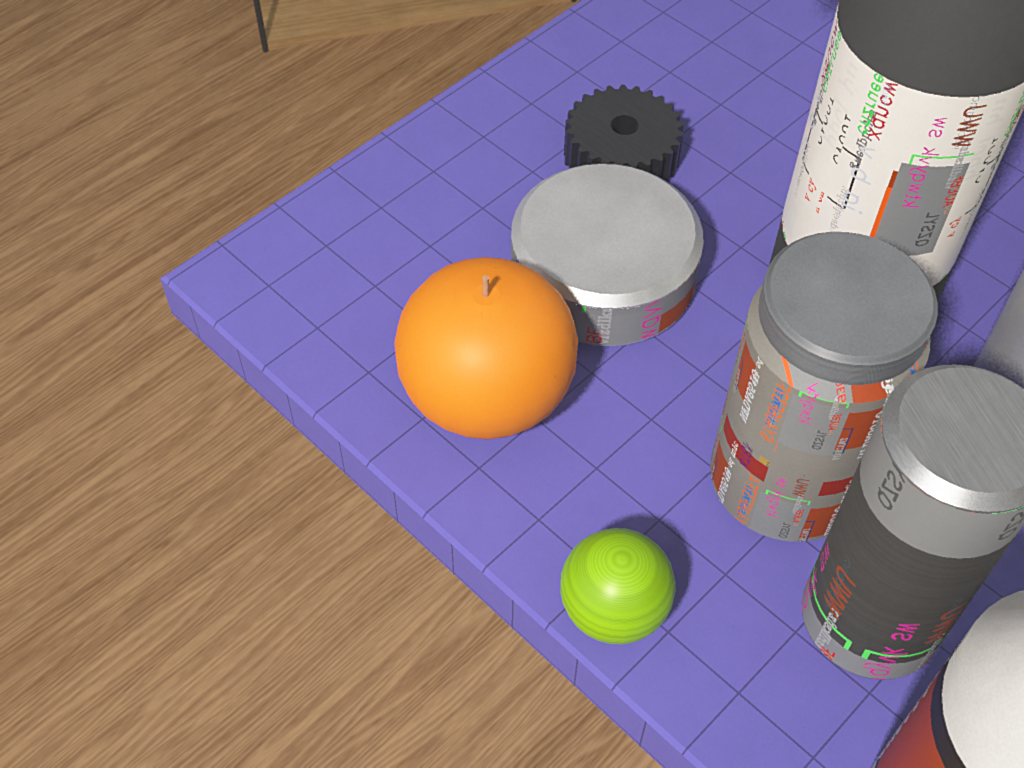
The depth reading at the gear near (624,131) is 0.63 m.
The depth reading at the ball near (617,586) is 0.45 m.
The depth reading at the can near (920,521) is 0.39 m.
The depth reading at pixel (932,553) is 0.39 m.
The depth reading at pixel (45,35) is 2.12 m.
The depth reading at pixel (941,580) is 0.41 m.
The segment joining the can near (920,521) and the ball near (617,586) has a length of 0.11 m.
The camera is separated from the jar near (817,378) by 0.43 m.
